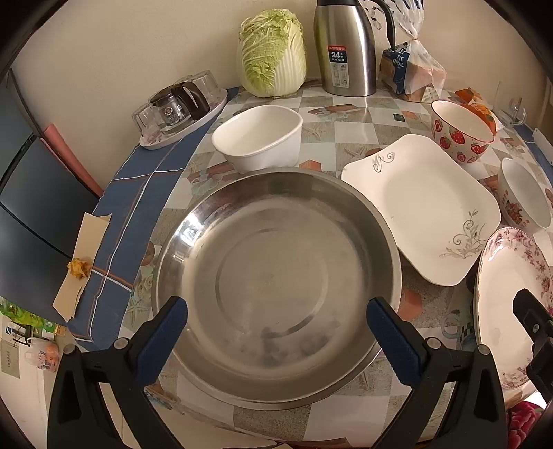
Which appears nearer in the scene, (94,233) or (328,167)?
(328,167)

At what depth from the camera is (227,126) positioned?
0.844ft

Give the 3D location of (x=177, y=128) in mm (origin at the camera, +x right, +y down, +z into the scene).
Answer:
(-225, -248, 401)

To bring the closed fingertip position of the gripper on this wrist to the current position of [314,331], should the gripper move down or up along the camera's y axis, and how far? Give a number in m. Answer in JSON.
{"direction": "down", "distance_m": 0.045}

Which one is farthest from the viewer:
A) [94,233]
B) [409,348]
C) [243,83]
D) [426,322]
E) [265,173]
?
[243,83]

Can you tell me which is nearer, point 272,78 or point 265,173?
point 265,173

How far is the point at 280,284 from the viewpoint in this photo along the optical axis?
19.4cm

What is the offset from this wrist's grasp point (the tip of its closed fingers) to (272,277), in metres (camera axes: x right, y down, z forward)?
(-0.003, 0.003, 0.069)

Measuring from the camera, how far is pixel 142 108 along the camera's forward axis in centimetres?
38.6

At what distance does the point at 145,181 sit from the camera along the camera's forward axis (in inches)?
13.63

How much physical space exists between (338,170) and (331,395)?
24.5cm

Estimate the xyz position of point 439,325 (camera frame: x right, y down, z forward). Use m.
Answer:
(0.147, 0.079, 0.136)

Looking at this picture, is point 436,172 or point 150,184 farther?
point 150,184

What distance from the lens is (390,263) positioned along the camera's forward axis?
15.0cm

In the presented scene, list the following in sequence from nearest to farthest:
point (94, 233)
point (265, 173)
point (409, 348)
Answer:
point (409, 348), point (265, 173), point (94, 233)

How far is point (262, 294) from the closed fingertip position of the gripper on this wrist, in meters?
0.066

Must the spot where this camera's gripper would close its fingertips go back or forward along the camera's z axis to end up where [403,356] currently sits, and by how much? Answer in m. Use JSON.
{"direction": "back", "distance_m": 0.068}

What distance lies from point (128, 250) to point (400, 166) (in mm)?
399

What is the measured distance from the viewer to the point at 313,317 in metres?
0.172

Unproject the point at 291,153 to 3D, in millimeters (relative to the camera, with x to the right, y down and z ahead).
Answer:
(19, -100, 238)

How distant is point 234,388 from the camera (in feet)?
0.444

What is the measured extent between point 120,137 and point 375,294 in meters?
1.079

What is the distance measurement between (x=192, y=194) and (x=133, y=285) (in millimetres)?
154

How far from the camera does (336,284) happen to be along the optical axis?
0.597 ft

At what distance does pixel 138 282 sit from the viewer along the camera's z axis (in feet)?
0.772

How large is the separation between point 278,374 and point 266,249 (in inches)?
4.81

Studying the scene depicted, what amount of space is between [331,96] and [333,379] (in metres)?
0.463
